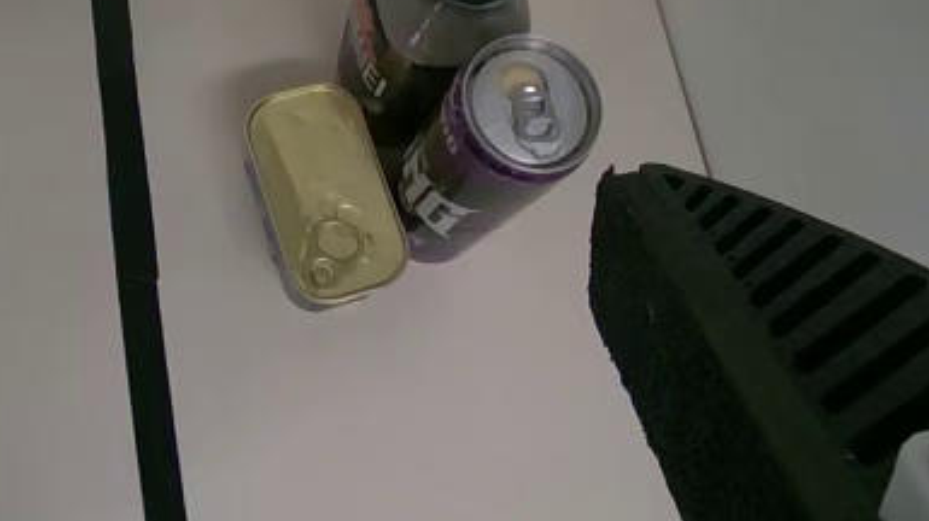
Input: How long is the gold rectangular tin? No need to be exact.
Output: Maybe 4 inches.
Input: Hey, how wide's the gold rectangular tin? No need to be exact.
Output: Looks like 2 inches.
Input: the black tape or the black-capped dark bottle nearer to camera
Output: Pretty sure it's the black-capped dark bottle.
